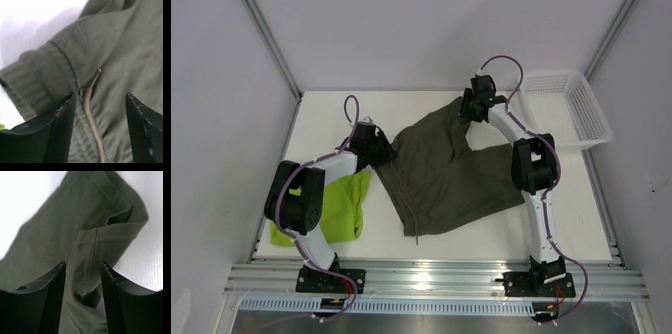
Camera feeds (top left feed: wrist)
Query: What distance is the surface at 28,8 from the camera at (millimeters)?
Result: 141 mm
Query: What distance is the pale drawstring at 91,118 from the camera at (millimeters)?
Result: 179 mm
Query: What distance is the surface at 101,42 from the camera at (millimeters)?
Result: 154 mm
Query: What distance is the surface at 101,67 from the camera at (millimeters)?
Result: 176 mm
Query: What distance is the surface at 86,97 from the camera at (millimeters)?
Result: 171 mm
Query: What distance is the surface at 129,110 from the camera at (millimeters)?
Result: 122 mm
